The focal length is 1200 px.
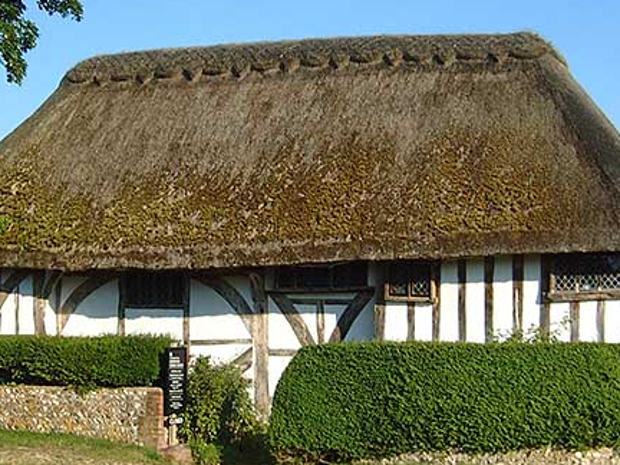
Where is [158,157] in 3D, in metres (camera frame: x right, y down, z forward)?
(-2.84, -1.42, 22.63)

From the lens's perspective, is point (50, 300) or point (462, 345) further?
point (50, 300)

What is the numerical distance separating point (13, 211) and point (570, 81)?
10.7 meters

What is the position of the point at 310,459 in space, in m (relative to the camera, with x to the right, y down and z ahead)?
(0.01, 3.33, 17.47)

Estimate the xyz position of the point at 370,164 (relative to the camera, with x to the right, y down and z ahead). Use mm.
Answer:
(1075, -1200, 21056)

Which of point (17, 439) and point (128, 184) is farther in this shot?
point (128, 184)

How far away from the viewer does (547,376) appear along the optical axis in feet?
55.8

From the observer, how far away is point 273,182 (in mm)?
21203

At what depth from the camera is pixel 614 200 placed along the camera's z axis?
19.0 meters

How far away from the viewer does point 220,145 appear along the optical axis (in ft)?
74.0

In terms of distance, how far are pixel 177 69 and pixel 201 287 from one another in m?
5.93

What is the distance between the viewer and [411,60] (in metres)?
23.3

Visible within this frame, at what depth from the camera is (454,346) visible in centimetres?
1734

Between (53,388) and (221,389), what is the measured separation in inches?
107

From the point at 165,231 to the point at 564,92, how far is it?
7604 mm

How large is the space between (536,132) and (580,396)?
5.64m

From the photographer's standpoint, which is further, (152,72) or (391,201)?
(152,72)

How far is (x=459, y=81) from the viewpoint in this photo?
889 inches

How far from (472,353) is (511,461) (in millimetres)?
1639

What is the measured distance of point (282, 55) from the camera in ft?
79.9

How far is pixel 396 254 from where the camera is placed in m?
19.2
